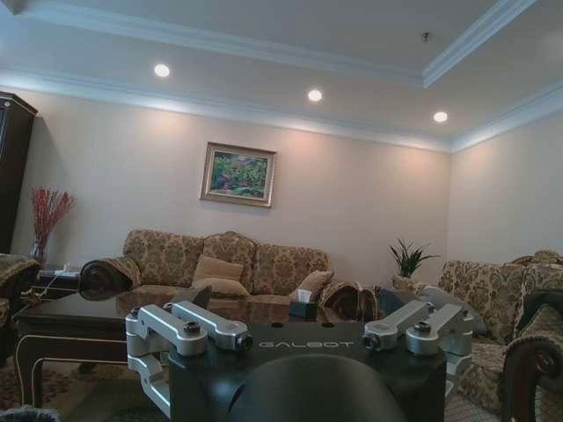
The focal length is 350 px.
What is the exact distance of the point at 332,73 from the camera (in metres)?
3.119

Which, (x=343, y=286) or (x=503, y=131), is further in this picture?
(x=503, y=131)

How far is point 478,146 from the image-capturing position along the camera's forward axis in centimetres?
388.3

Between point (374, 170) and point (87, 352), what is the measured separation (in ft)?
11.431

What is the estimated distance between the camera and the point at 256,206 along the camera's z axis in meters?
3.871

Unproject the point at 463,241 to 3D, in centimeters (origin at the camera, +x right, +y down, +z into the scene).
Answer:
(212.1, 31.2, 389.7)

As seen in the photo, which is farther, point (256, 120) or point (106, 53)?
point (256, 120)

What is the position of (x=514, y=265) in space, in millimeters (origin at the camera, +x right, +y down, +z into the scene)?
(1584, 348, 2275)

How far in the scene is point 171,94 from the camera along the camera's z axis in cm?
384.8

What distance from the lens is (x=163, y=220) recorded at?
3.704 metres

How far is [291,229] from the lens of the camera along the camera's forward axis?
3.902 meters

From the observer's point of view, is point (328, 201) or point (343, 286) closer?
point (343, 286)

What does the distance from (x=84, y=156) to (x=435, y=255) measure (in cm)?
411.7

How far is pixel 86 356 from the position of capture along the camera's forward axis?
1501 mm

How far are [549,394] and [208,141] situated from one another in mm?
3480

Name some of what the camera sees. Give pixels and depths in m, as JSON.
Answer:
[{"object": "table", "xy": [80, 321], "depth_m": 1.500}]

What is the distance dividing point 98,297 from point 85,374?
1.712ft

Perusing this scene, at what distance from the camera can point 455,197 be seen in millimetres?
4141
